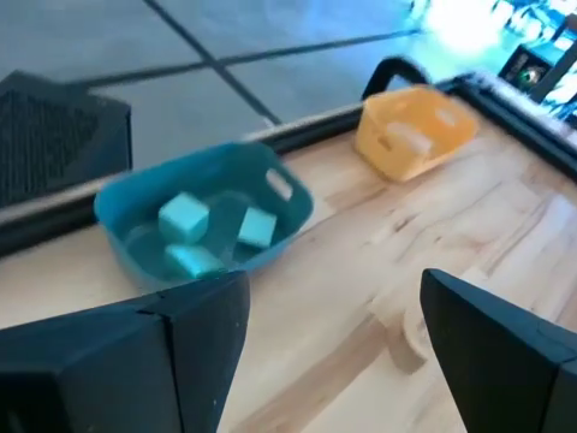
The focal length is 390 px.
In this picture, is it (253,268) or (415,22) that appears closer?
(253,268)

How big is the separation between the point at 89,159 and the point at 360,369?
2.127 ft

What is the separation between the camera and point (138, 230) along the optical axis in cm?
32.8

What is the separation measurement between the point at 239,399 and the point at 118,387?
0.814ft

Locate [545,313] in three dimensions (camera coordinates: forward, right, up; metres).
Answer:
(0.398, 0.271, -0.102)

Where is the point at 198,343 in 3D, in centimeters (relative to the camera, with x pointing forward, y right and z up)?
(7.0, -1.6, -2.3)

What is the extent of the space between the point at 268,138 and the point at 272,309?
0.667ft

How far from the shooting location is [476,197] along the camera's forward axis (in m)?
0.502

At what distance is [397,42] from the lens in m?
2.987

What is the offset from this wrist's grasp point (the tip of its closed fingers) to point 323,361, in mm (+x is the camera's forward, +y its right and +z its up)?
(194, 15, -93)

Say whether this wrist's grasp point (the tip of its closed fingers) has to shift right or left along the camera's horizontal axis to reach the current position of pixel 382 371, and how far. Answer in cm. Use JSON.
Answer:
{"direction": "right", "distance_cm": 6.3}

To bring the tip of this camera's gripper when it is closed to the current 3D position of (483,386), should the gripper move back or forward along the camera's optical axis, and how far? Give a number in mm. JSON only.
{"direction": "back", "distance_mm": 34}

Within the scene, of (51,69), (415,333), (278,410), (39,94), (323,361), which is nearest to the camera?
(278,410)

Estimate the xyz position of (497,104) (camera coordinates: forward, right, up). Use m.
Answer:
(0.674, 0.368, 0.198)

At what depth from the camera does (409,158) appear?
0.445 meters

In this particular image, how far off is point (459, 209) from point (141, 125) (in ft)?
4.931

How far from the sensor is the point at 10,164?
26.91 inches

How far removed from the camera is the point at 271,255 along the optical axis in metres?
0.331

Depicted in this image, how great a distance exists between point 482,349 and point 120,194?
0.914 ft

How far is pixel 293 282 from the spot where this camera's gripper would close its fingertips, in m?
0.238

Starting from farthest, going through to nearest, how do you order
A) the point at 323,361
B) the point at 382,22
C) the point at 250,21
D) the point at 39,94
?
the point at 382,22
the point at 250,21
the point at 39,94
the point at 323,361

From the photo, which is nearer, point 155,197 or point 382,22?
point 155,197

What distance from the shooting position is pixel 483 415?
76mm

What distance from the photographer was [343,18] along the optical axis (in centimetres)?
302.7

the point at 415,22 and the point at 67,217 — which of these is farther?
the point at 415,22

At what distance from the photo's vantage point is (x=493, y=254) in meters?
0.438

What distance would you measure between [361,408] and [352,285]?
0.107 metres
